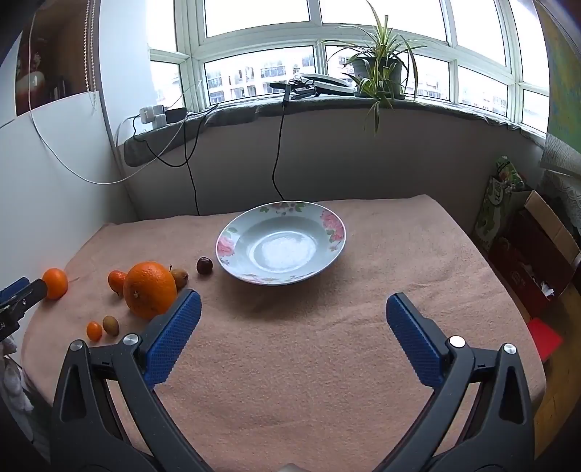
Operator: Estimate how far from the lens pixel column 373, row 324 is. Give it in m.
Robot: Approx. 0.204 meters
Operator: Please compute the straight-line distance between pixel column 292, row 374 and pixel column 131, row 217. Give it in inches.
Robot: Approx. 27.4 inches
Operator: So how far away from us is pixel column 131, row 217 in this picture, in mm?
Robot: Approx. 595 millimeters
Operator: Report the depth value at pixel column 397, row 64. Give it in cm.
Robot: Approx. 36.1 centimeters
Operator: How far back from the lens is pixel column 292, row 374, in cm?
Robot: Approx. 17.2 centimeters
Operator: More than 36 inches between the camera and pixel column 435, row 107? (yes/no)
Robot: No
